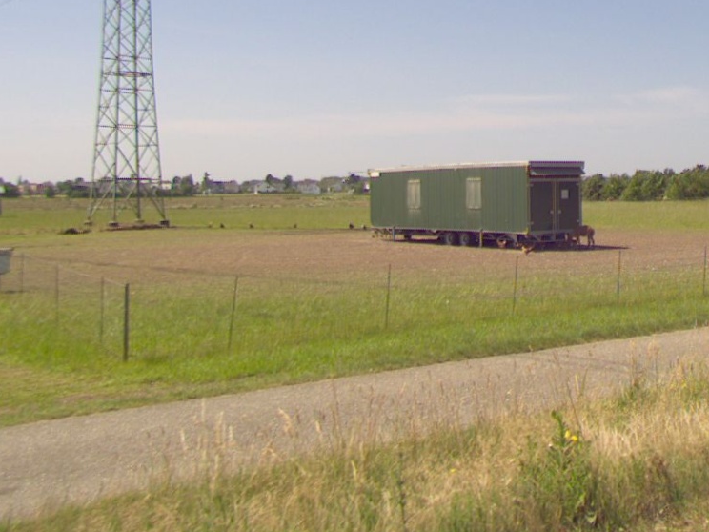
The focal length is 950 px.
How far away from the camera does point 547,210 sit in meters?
36.8

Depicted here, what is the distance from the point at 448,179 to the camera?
134 feet

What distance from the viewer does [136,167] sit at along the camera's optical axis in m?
65.1

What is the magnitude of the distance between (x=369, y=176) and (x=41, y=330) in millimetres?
31263

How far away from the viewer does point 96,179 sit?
206 ft

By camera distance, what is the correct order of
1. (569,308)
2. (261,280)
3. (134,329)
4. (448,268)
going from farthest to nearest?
(448,268)
(261,280)
(569,308)
(134,329)

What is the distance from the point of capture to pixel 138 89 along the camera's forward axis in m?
62.5

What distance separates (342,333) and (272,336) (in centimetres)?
105

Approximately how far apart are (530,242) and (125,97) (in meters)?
33.5

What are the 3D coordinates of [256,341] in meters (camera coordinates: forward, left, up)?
(14.76, 1.37, -1.06)

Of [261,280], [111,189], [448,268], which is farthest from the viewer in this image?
[111,189]

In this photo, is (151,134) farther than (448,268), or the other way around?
(151,134)

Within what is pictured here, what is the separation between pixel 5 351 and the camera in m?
15.0

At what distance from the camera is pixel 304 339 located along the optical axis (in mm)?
14756

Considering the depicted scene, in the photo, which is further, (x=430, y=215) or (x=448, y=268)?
(x=430, y=215)

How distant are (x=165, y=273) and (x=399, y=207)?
17756 millimetres

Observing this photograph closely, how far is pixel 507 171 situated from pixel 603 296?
1868cm

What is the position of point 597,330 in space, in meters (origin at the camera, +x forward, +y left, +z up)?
(14.37, -3.75, -0.98)

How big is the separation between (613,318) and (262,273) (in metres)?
13.6

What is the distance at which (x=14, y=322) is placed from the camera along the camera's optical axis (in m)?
16.9

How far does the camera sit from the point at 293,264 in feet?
101

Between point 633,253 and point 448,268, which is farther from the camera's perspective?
point 633,253

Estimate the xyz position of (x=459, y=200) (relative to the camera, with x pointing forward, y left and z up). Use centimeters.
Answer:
(4019, -451, 265)
